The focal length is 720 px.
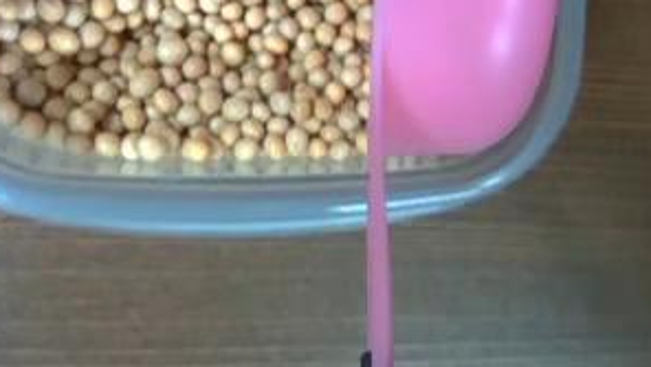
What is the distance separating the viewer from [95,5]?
0.625 ft

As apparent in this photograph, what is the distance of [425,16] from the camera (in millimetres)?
114

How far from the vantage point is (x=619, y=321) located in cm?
27.4

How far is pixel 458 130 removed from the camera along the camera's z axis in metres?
0.12

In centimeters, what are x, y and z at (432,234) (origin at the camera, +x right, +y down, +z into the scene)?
(3.8, 1.8, 25.0)

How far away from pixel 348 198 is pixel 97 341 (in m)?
0.10

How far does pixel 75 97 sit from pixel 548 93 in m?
0.12

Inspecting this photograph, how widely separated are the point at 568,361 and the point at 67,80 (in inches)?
8.01

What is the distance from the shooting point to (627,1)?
0.856ft

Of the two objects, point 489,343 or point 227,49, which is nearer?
point 227,49

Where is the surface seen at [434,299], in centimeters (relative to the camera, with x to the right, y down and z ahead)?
(3.9, 4.1, 25.3)

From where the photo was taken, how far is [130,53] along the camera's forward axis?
19.6 centimetres

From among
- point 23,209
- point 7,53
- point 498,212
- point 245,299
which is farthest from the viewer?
point 498,212

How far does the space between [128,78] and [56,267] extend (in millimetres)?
66

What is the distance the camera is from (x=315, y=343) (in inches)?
9.59

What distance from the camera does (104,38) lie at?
0.631ft

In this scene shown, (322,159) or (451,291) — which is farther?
(451,291)

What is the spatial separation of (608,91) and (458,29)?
6.74 inches

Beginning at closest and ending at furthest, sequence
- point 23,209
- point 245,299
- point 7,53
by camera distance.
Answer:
point 23,209, point 7,53, point 245,299

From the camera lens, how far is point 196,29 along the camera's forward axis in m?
0.20

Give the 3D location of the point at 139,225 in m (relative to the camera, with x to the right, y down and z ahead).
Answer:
(-0.039, 0.009, 0.155)

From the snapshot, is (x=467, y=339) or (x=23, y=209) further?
(x=467, y=339)

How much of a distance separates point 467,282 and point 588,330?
57 mm
